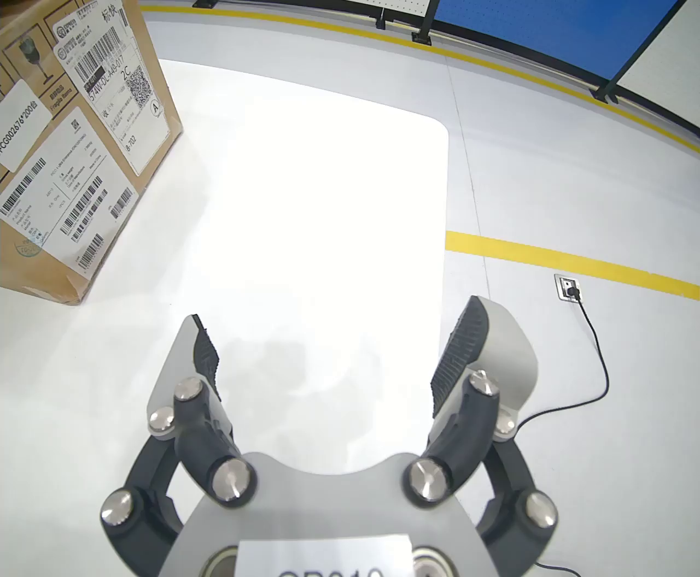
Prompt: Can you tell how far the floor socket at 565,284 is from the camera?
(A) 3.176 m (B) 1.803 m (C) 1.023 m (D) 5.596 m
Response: (C)

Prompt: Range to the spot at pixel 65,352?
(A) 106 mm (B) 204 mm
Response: (B)

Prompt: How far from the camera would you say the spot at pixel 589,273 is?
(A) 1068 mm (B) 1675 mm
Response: (A)

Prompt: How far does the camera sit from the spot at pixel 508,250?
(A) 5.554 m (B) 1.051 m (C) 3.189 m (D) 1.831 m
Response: (B)

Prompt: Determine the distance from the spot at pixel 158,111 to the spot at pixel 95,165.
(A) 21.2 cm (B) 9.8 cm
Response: (B)

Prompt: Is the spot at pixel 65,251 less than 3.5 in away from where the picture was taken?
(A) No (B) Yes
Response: (A)

